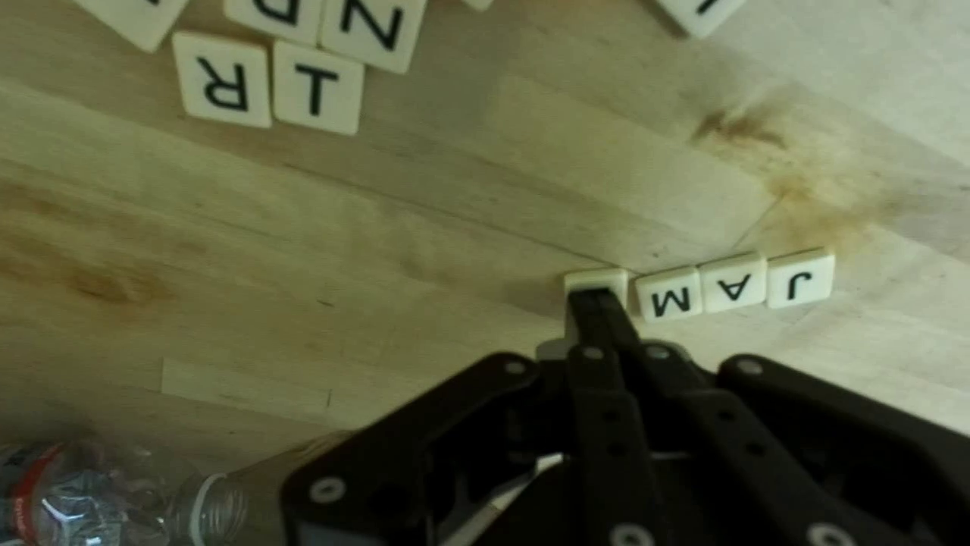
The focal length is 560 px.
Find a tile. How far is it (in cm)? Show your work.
Location: (223, 65)
Endpoints: (178, 72), (268, 86)
Size in the image = √((268 − 178)² + (86 − 72)²) = 91 px
Real size ≈ 1.8 cm
Distance = focal length × real size / size in the image = 560 × 1.8 / 91 = 11.1 cm
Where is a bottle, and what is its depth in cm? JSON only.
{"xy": [95, 491], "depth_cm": 20.1}
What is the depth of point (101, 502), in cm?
20.2
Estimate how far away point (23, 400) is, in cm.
21.0
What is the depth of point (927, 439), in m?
0.097
